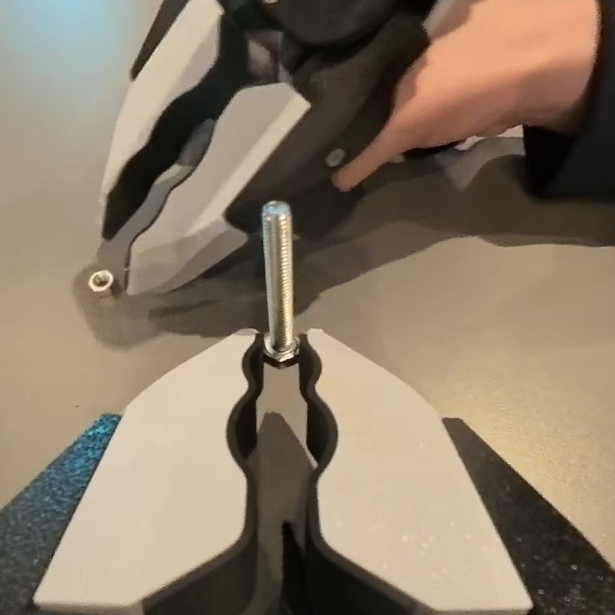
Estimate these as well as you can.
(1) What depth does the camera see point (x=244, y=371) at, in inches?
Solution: 4.2 inches
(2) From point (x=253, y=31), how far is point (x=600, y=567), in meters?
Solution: 0.181 meters
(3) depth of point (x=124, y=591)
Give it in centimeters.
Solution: 5.9 centimeters
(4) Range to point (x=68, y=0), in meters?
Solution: 0.345 meters
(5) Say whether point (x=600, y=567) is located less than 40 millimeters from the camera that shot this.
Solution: no
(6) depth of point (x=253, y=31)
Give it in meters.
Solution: 0.181 meters
